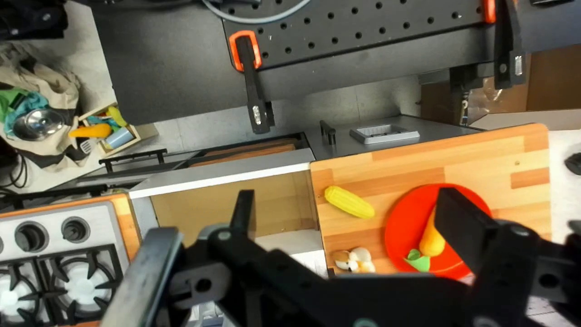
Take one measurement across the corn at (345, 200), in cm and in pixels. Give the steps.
True size ≈ 9.5 cm
Edge pixels: (324, 190), (374, 215)
Apparent size = √((374 − 324)² + (215 − 190)²) = 56 px
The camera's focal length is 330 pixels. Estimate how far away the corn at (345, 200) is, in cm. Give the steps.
Depth = focal length × true size / apparent size = 330 × 9.5 / 56 = 56.0 cm
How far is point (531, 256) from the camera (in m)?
0.098
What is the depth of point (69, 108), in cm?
103.4
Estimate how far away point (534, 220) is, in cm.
59.2
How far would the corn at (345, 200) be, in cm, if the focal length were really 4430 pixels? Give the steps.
Depth = focal length × true size / apparent size = 4430 × 9.5 / 56 = 751.5 cm
